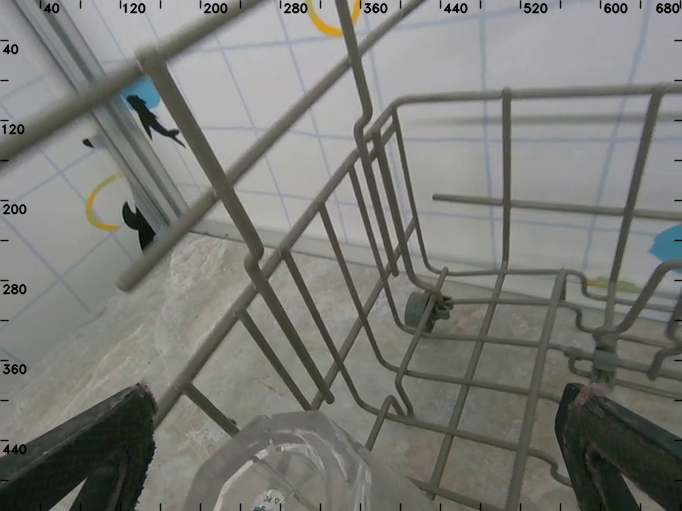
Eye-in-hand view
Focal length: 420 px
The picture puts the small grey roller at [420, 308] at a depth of 28.4 cm.
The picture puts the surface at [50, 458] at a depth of 6.4 cm.
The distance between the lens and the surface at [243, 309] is 14.5 cm.
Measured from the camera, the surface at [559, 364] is 26.2 cm away.
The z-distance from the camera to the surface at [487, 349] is 28.9 cm.
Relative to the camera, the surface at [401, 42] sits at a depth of 27.3 cm.
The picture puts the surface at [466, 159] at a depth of 31.0 cm.
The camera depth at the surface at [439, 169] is 32.9 cm.
